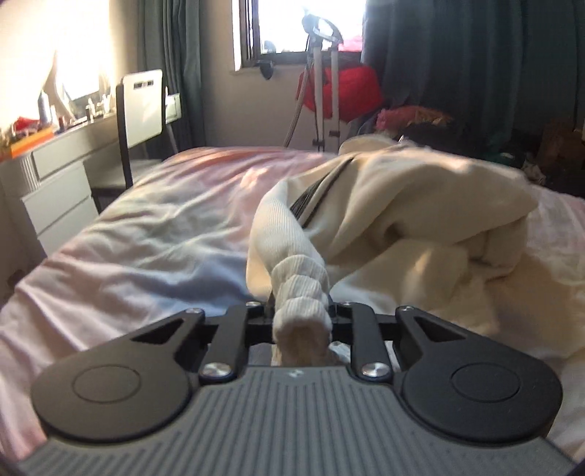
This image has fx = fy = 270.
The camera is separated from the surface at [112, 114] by 1004 millimetres.
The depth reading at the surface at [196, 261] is 306 millimetres.
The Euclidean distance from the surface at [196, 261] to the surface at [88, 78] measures 1639 millimetres.
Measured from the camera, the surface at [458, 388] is 44 millimetres away.
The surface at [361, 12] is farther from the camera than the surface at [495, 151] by 275 millimetres.
